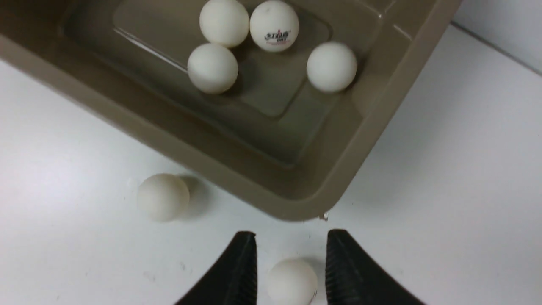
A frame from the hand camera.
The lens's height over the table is 0.33 m.
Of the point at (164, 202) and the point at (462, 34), the point at (164, 202) is higher.
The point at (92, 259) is 0.00 m above the table.
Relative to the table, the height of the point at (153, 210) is 0.03 m.
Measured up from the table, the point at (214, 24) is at 0.03 m.
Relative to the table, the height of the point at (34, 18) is 0.02 m.
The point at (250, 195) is 0.09 m above the table.
